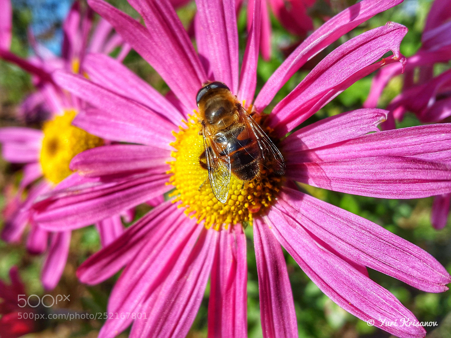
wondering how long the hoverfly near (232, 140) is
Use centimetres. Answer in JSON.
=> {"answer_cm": 1.4}
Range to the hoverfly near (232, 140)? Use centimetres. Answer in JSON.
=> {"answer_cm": 6.1}
